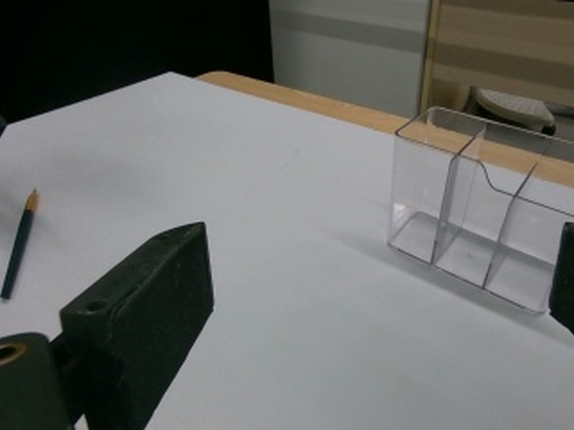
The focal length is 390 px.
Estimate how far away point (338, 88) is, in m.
1.71
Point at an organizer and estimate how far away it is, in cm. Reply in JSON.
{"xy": [469, 199], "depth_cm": 24.9}
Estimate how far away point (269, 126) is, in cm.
49.5
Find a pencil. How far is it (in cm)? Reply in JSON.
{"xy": [27, 217], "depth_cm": 34.1}
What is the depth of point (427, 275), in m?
0.29
